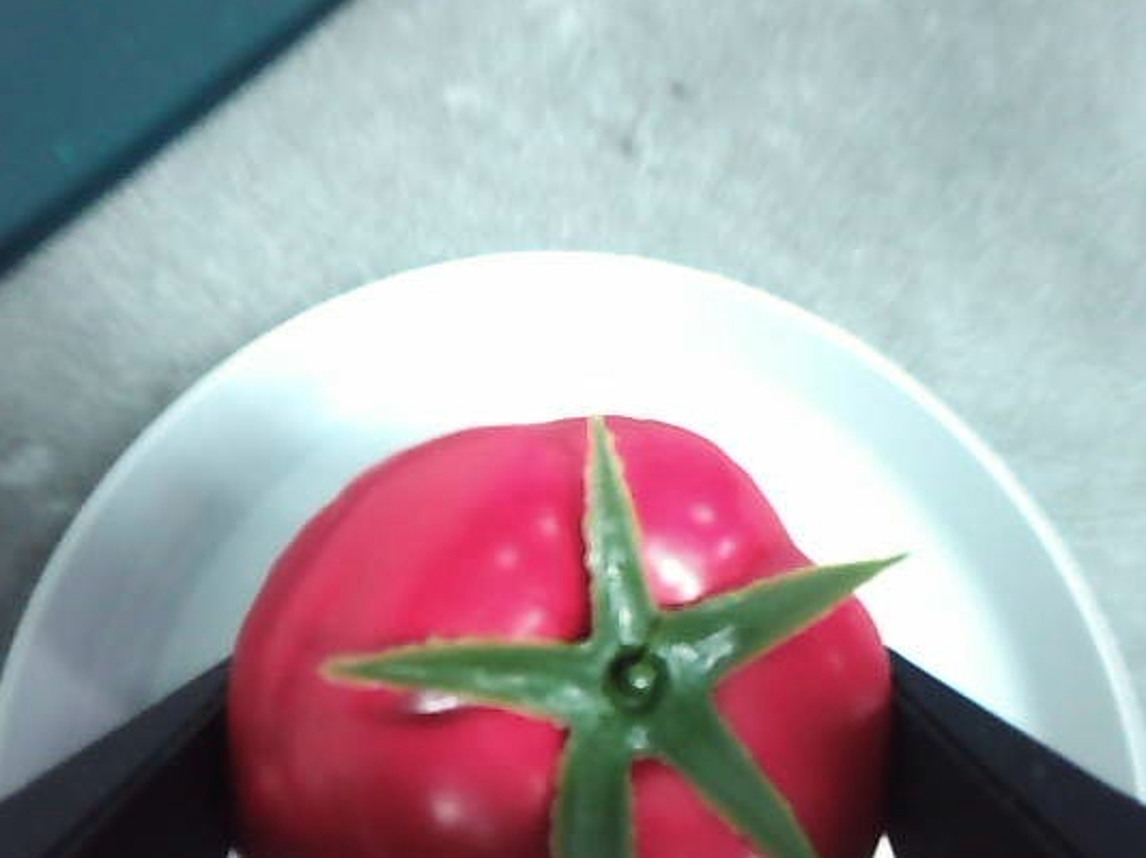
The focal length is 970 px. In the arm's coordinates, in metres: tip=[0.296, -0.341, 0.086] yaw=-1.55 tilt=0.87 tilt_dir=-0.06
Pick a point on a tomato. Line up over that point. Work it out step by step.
Tomato: pixel (413, 813)
Going straight down, the gripper lands at: (570, 674)
Error right in the image ≈ -0.017 m
Error up in the image ≈ -0.020 m
Image right, in the arm's axes = (cos(yaw), sin(yaw)) = (cos(-1.55), sin(-1.55)) = (0.021, -1.000)
Image up, in the arm's axes = (-sin(yaw), cos(yaw)) = (1.000, 0.021)
Move = error right × image right + error up × image up = -0.017 × (0.021, -1.000) + (-0.020) × (1.000, 0.021) = (-0.020, 0.017) m
Target = tip + move = (0.296, -0.341) + (-0.020, 0.017) = (0.276, -0.324) m
Length of the move = √((-0.020)² + 0.017²) = 0.026 m
Already lined up (within 0.02 m)? 0.026 ≥ 0.02, so no
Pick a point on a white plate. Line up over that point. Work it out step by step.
White plate: pixel (525, 336)
Going straight down, the gripper lands at: (570, 674)
Error right in the image ≈ -0.004 m
Error up in the image ≈ 0.081 m
Image right, in the arm's axes = (cos(yaw), sin(yaw)) = (cos(-1.55), sin(-1.55)) = (0.021, -1.000)
Image up, in the arm's axes = (-sin(yaw), cos(yaw)) = (1.000, 0.021)
Move = error right × image right + error up × image up = -0.004 × (0.021, -1.000) + 0.081 × (1.000, 0.021) = (0.081, 0.006) m
Target = tip + move = (0.296, -0.341) + (0.081, 0.006) = (0.377, -0.335) m
Length of the move = √(0.081² + 0.006²) = 0.081 m
Already lined up (within 0.02 m)? 0.081 ≥ 0.02, so no
